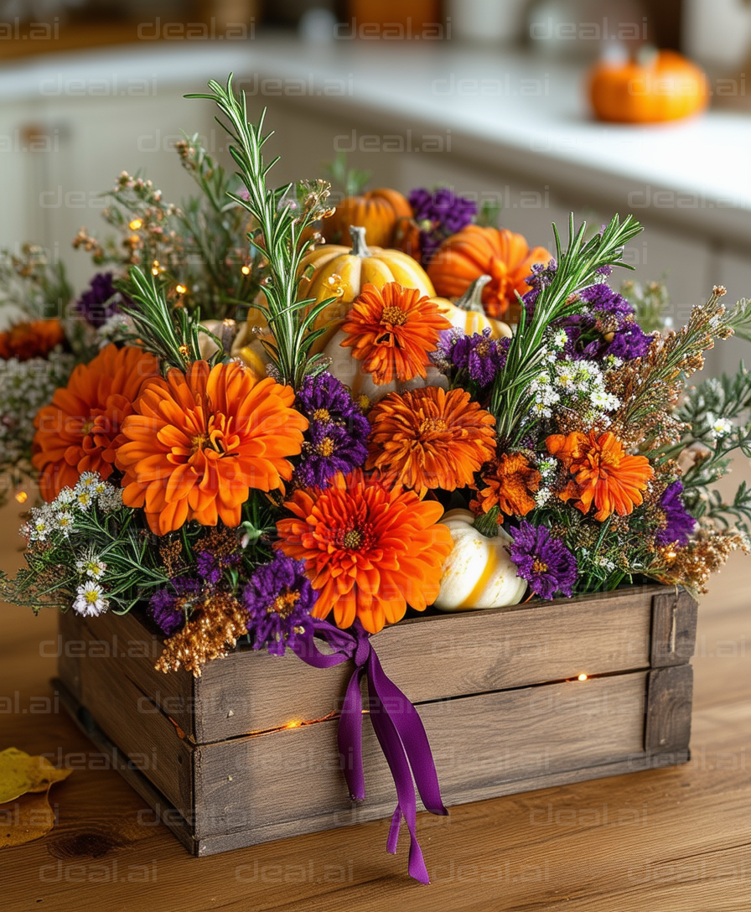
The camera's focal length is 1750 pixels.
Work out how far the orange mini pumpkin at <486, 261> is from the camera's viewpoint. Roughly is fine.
116 centimetres.
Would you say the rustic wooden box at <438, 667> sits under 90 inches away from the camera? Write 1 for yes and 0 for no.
1
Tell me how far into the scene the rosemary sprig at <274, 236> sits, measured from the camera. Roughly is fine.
97 centimetres.
